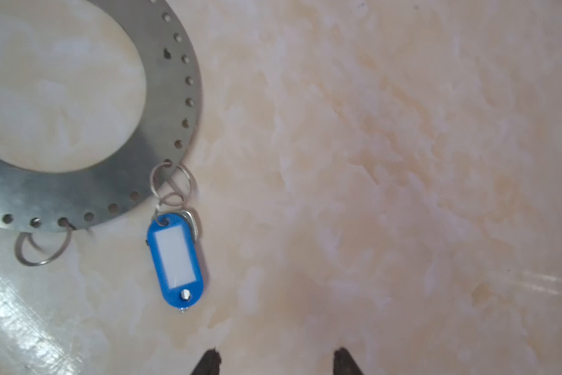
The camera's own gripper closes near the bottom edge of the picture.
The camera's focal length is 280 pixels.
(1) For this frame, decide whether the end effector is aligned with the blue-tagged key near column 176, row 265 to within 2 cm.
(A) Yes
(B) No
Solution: B
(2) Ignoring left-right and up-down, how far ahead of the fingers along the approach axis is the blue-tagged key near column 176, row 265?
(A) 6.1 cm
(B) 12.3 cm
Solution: A
